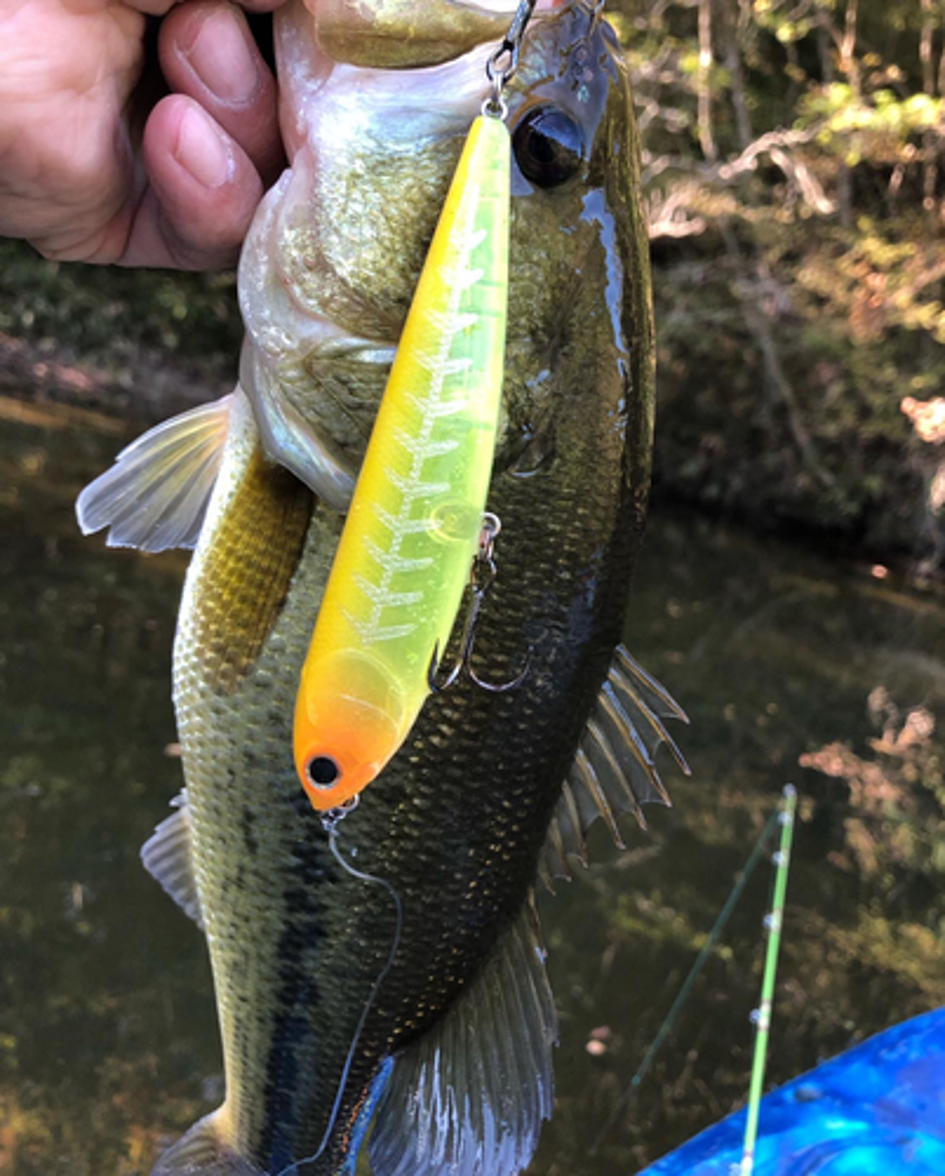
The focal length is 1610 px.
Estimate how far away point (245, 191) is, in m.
0.312
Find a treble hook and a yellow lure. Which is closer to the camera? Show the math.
Treble hook: at (473, 622), depth ≈ 28.0 cm
Yellow lure: at (412, 492), depth ≈ 23.5 cm
Comparison: 23.5 < 28.0
Closer: yellow lure
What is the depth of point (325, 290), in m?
0.285
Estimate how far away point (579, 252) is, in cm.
28.6
